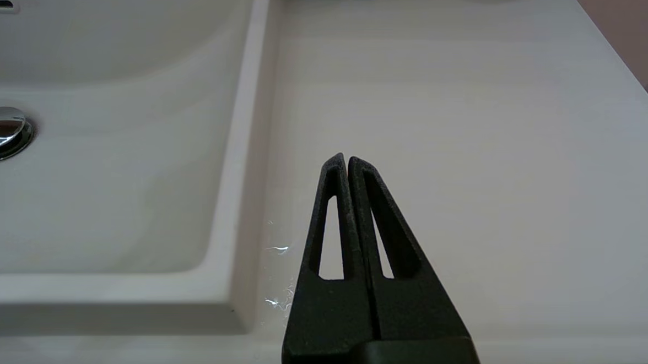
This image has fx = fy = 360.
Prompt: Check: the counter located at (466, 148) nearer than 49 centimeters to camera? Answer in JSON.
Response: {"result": true}

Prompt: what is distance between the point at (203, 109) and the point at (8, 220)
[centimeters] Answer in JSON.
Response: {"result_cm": 20.7}

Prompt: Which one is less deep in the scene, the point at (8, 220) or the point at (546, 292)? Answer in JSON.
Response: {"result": "point at (546, 292)"}

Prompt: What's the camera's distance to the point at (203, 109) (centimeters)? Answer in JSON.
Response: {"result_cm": 36.2}

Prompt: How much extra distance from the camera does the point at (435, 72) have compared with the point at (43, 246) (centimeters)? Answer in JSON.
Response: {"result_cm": 6.2}

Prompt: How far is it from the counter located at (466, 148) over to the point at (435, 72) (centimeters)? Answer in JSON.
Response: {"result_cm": 10.1}

